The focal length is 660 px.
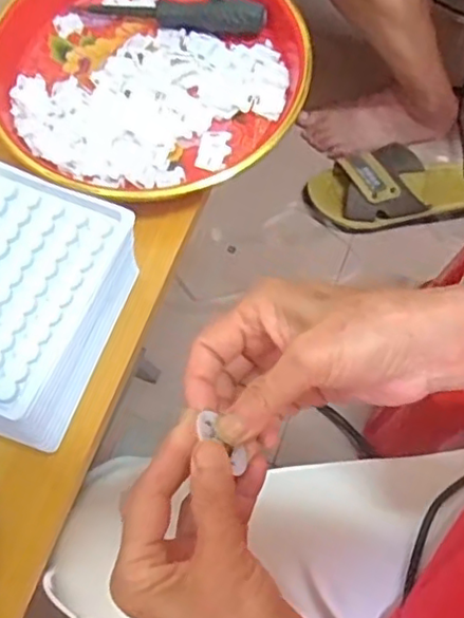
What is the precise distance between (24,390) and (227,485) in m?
0.125

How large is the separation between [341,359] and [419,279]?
2.477ft

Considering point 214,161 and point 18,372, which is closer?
point 18,372

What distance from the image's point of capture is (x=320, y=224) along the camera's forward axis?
3.386 ft

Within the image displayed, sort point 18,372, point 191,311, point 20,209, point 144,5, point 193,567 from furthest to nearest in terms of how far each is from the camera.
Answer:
point 191,311, point 144,5, point 20,209, point 18,372, point 193,567

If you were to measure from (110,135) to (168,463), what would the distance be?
0.274m

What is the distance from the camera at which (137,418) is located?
0.923 metres

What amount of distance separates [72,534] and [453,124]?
0.916m

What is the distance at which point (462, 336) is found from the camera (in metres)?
0.291

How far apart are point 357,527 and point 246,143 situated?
0.269m

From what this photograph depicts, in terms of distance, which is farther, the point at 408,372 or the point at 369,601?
the point at 369,601

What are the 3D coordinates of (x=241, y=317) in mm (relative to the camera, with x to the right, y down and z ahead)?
(5, 4, 316)

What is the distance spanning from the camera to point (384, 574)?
0.386 metres

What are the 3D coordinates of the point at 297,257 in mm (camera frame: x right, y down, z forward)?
(99, -76, 1022)

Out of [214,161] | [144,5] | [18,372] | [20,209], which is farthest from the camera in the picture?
[144,5]

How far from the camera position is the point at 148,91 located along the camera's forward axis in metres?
0.488

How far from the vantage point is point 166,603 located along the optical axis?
248 millimetres

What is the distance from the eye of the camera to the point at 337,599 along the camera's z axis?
14.94 inches

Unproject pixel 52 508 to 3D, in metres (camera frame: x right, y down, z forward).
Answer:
(-0.112, 0.124, 0.402)

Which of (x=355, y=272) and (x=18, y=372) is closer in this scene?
(x=18, y=372)

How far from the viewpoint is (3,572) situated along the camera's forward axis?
14.91 inches

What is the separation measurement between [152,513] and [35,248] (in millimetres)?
173

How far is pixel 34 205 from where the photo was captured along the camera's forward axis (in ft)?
1.263
